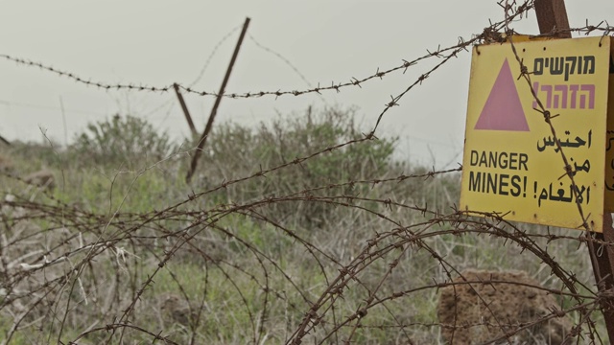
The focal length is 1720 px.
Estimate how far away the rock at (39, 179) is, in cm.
1962.5
